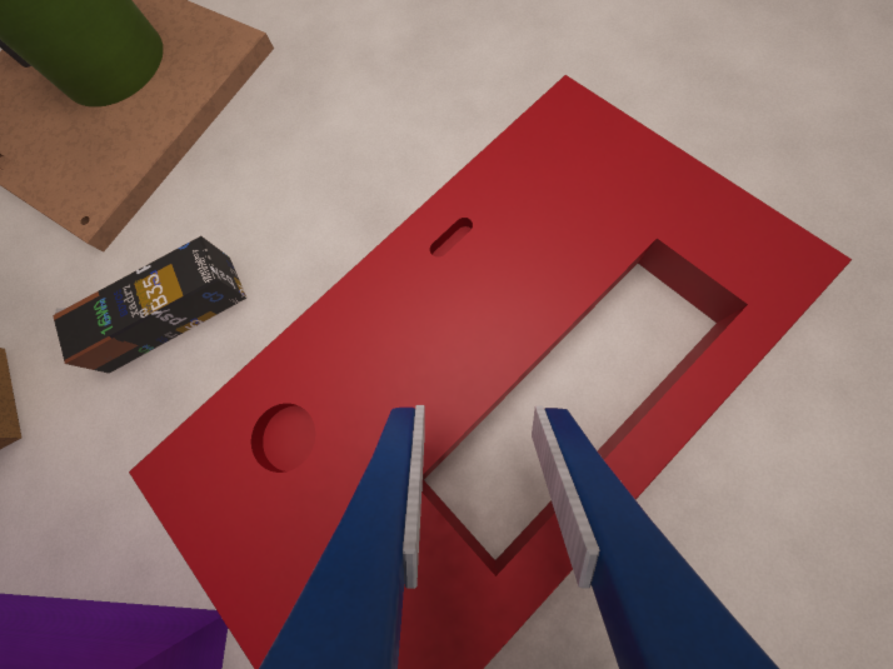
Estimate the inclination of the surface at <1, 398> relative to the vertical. 0 degrees.
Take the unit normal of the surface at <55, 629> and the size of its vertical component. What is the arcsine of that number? 0 degrees.
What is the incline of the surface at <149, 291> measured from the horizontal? 0 degrees.
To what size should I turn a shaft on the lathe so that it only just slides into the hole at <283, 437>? 2 cm.
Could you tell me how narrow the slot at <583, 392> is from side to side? 3 cm.
